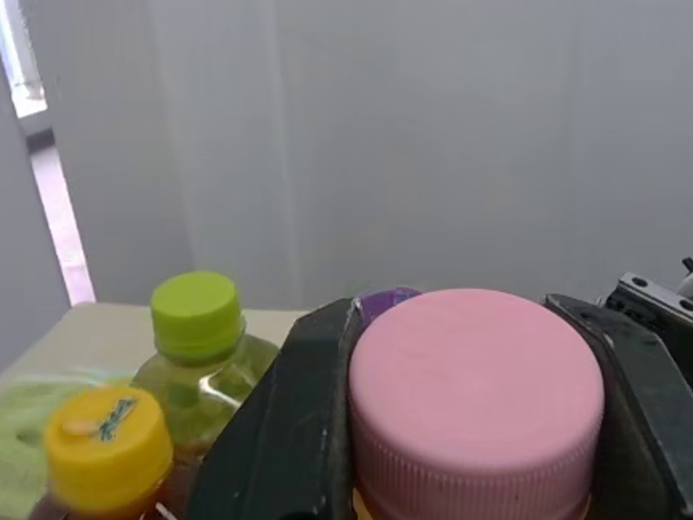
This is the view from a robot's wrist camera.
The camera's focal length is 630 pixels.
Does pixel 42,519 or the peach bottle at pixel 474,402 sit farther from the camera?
Pixel 42,519 is further.
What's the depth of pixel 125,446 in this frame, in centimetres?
Pixel 125,446 sits about 16.0 centimetres away.
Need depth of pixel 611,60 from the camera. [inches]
The camera is 32.9 inches from pixel 611,60.
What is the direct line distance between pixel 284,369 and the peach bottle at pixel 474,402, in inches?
Around 0.9 inches, point to point.
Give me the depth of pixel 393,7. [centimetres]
Somewhere near 86.1 centimetres.
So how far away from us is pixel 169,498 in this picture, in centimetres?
18.1 centimetres, roughly.
